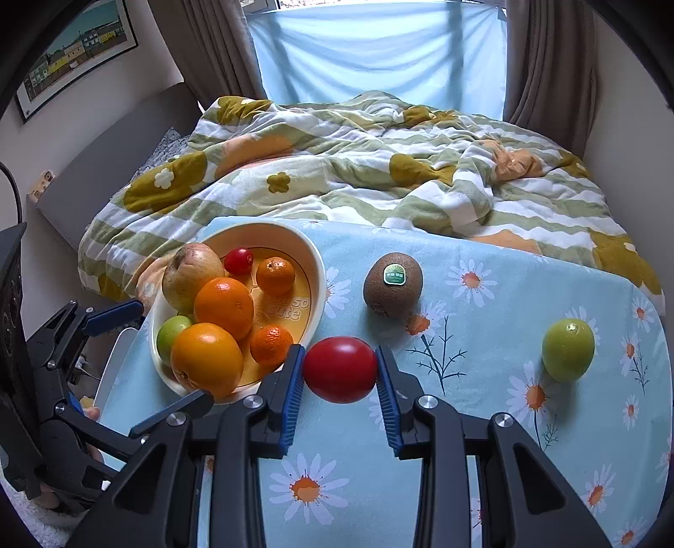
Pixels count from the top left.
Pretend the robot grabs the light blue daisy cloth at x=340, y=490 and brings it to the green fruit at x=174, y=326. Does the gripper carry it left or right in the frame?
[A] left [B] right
A

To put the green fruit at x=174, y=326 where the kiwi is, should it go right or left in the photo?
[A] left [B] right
B

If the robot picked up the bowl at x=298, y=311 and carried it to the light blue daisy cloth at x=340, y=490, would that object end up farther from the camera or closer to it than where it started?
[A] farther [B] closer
B

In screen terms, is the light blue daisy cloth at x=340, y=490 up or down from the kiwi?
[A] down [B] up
A

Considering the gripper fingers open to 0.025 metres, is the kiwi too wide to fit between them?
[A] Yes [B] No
A

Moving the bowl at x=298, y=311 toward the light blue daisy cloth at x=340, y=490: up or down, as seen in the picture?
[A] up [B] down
B

